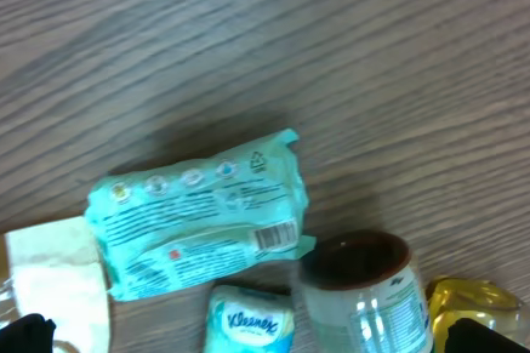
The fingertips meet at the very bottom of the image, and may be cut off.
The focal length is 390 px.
Seen from the camera, the green-lidded jar lies at a depth of 7.6 in.
Measured along the approach axis, the fingertips are short of the teal wipes pack at (197,218) by 4.8 in.
Relative to the jaws, the side-to-side position of the teal wipes pack at (197,218) is 1.4 in left.
